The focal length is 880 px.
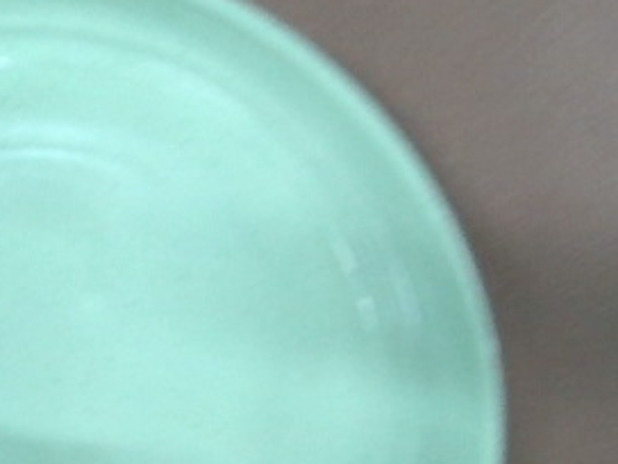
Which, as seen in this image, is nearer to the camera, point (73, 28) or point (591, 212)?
point (73, 28)

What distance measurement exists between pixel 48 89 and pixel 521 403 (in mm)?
128

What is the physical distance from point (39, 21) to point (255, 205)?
5.9 centimetres

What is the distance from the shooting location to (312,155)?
7.27 inches

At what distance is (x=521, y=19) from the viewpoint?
19.8 centimetres

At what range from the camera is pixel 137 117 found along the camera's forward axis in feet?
0.622

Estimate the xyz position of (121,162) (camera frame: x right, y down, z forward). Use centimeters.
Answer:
(-4.1, -1.5, 19.1)

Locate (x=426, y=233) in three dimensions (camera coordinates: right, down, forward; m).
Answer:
(0.022, 0.000, 0.176)

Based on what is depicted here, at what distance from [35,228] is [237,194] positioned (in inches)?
1.83

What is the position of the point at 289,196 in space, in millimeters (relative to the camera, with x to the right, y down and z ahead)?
(-5, -7, 190)

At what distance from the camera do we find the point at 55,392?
198 millimetres

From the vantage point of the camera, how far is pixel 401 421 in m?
0.192

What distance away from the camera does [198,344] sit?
0.646 ft

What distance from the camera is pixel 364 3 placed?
0.643 feet

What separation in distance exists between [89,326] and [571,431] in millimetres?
113

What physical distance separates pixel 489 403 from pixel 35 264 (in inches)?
4.02

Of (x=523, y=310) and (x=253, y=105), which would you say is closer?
(x=253, y=105)

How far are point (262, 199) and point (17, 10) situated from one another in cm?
6.4

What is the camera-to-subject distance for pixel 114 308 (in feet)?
0.642

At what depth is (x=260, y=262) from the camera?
0.194 m
